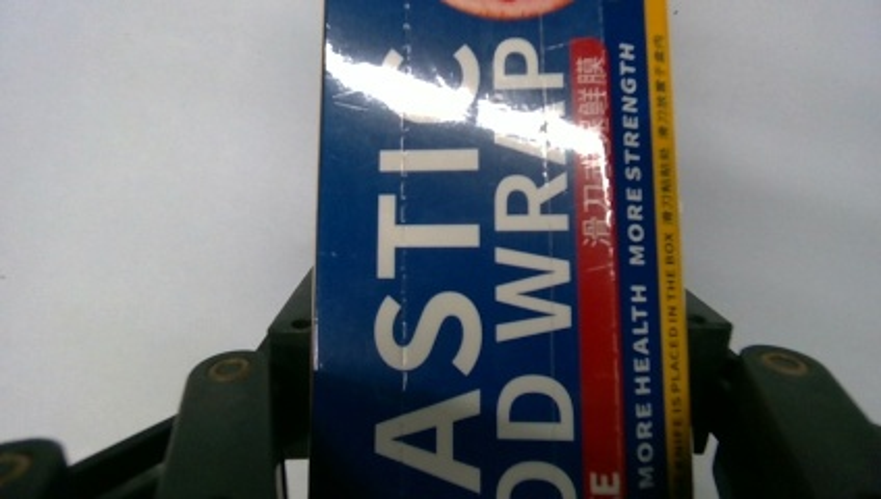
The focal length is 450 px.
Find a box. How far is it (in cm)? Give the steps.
Position in the image: (489, 208)
Edge pixels: (316, 249), (680, 249)
Apparent span = 680 - 316 = 364 px
Real span ≈ 4.5 cm
Depth = focal length × real span / apparent span = 450 × 4.5 / 364 = 5.6 cm
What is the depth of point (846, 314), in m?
0.118
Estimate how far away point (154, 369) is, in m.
0.122
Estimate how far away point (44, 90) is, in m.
0.129
